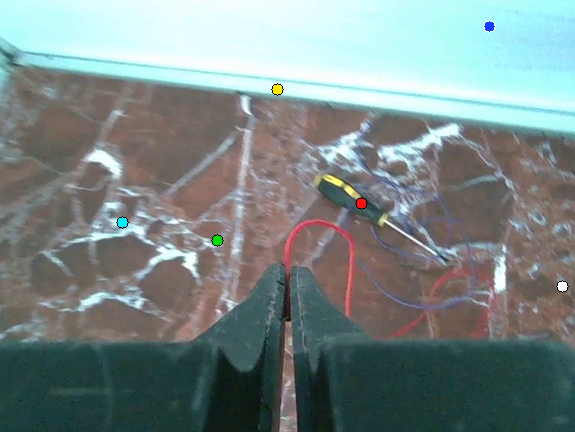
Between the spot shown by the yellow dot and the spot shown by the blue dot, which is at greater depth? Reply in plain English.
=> In terms of distance to the camera, between the spot shown by the yellow dot and the spot shown by the blue dot the larger belongs to the spot shown by the yellow dot.
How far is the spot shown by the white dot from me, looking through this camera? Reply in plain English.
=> The camera depth at the spot shown by the white dot is 399 mm.
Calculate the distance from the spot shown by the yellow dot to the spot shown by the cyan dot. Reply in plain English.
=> The distance of the spot shown by the yellow dot from the spot shown by the cyan dot is about 251 mm.
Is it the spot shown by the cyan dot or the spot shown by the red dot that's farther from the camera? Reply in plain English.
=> In this photo, of the spot shown by the cyan dot and the spot shown by the red dot, the more distant one is the spot shown by the cyan dot.
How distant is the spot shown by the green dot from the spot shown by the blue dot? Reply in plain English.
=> The estimated distance from the spot shown by the green dot to the spot shown by the blue dot is 343 mm.
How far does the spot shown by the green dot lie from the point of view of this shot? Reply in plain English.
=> Relative to the camera, the spot shown by the green dot sits at a depth of 500 mm.
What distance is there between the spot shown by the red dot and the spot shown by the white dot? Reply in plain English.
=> The actual distance between the spot shown by the red dot and the spot shown by the white dot is close to 202 mm.
